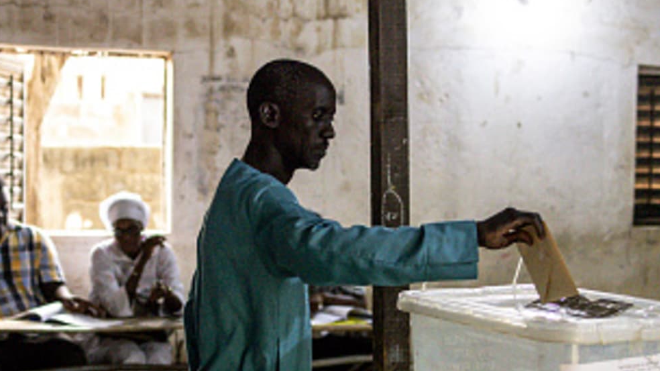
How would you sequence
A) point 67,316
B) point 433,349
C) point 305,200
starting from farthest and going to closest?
point 305,200 → point 67,316 → point 433,349

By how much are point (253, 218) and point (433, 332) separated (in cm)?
44

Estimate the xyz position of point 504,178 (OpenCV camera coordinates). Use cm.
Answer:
(118, -5, 736)

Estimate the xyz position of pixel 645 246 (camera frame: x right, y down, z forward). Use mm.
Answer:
(2215, 432, 7718)

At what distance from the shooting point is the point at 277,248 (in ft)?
6.91

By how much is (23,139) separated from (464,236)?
16.9ft

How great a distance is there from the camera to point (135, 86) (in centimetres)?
1109

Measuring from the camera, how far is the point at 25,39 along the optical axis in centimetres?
624

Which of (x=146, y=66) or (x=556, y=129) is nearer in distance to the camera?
(x=556, y=129)

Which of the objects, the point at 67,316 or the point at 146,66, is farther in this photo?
the point at 146,66

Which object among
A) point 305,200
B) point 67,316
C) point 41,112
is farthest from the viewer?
point 41,112

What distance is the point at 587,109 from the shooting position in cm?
756

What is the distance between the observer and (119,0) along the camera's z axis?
6.45 metres

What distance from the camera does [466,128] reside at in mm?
7257

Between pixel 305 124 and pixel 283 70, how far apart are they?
125mm

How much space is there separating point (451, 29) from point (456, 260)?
534 centimetres

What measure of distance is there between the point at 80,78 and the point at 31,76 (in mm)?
876

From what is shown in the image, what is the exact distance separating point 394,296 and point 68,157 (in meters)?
7.49

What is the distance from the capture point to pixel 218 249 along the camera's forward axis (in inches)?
90.3

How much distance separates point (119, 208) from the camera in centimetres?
620

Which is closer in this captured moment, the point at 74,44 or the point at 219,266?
the point at 219,266

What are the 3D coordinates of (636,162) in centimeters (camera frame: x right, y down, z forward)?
(217, -16, 780)

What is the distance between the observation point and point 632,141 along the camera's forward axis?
303 inches
